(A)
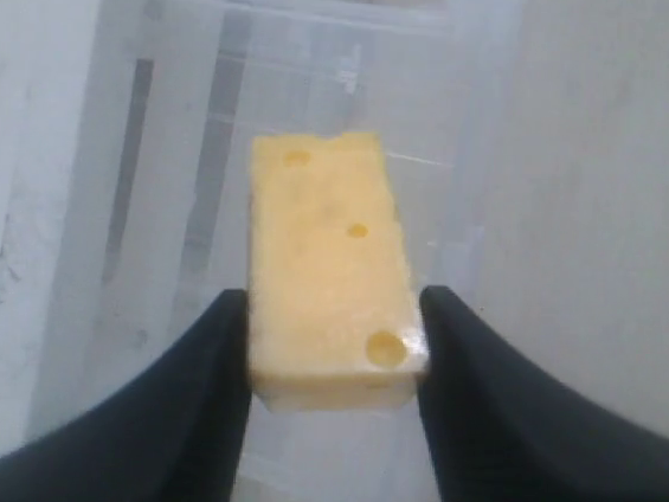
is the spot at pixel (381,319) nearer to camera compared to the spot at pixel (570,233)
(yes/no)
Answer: yes
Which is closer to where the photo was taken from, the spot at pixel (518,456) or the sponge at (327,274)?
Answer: The spot at pixel (518,456).
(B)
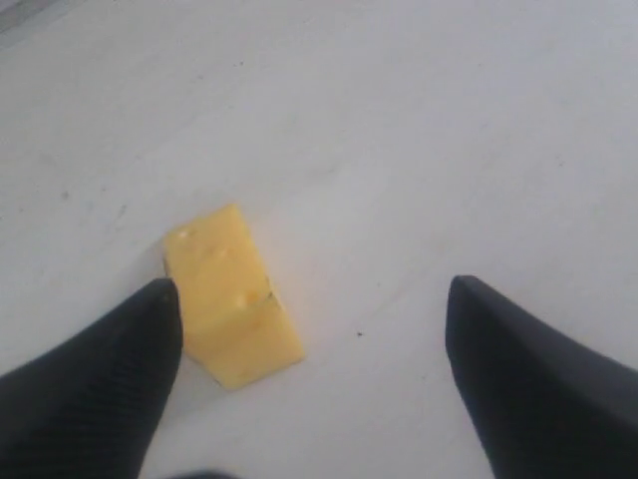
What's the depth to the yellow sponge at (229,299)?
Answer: Around 6.2 in.
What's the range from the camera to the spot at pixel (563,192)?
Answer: About 8.2 in.
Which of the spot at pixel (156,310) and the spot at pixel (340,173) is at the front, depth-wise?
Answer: The spot at pixel (156,310) is closest.
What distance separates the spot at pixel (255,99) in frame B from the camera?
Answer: I'd estimate 9.3 in.
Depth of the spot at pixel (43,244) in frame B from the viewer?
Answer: Estimated at 8.7 in.
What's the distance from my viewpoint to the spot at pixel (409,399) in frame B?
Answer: Roughly 7.3 in from the viewpoint.
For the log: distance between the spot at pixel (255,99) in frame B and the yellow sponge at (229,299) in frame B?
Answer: 4.5 in
